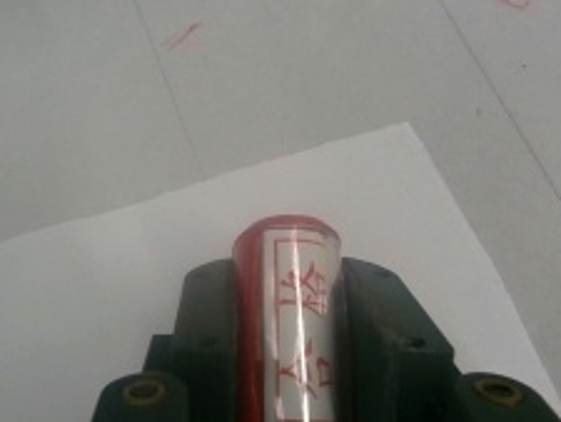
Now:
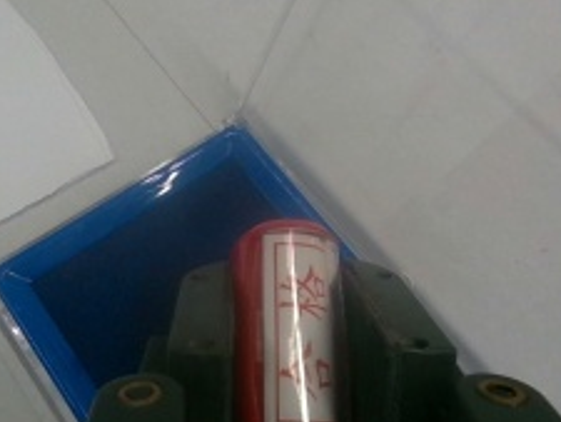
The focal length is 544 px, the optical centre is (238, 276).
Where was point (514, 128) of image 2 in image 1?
out of view
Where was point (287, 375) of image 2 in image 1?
moved
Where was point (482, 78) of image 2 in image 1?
out of view
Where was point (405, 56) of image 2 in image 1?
out of view
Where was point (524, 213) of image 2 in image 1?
out of view
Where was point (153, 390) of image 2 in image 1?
on the gripper
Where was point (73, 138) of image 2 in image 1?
out of view
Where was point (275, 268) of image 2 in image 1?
moved
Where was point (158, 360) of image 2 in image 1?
on the gripper
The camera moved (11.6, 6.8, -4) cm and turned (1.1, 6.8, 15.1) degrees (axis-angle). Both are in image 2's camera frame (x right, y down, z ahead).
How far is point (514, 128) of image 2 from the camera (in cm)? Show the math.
Match in image 1: out of view, so can't triangulate
Depth by eye ≈ 18.5 cm
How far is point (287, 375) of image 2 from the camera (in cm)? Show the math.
Match in image 1: it moved, so can't triangulate
Depth by eye ≈ 8.9 cm
